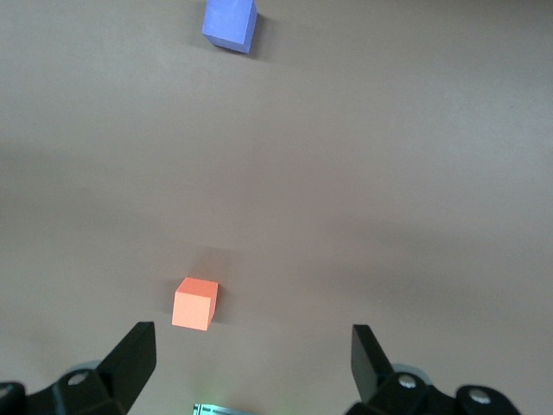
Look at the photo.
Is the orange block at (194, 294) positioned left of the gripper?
Yep.
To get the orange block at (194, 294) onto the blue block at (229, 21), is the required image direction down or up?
Up.
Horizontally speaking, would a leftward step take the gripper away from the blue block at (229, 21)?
Nope.
